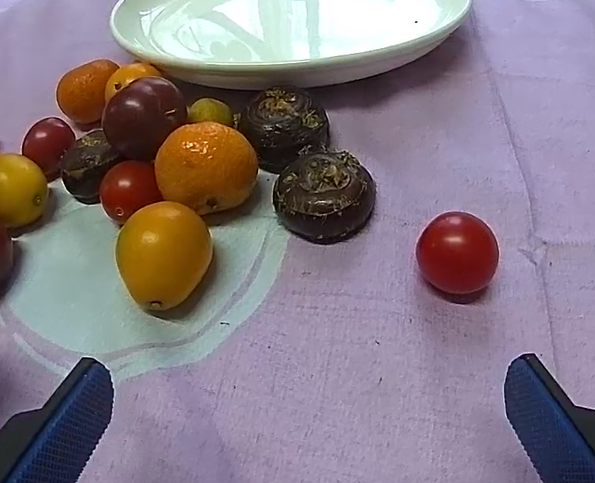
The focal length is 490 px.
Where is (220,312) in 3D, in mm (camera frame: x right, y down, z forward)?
(-29, 27, 182)

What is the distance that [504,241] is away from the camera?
7.41 inches

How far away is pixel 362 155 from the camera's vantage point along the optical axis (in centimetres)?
23.1

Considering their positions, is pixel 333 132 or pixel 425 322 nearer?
pixel 425 322

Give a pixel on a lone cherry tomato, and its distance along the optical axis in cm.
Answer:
(457, 252), 16.3 cm

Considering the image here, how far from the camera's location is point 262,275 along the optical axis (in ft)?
0.626

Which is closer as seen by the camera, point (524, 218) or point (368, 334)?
point (368, 334)

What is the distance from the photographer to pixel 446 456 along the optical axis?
0.137 meters

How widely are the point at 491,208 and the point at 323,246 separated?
7.6 centimetres

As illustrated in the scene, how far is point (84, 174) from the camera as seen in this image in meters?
0.219

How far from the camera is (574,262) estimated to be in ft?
0.578

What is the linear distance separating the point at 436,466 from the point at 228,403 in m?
0.071

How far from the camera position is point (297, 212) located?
19.2 centimetres

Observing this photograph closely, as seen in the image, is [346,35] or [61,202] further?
[346,35]

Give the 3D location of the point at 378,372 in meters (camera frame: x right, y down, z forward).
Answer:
(0.027, 0.044, 0.159)

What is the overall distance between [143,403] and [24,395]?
0.053 meters

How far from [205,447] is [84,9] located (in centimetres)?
43.2

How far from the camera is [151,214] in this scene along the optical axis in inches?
6.84
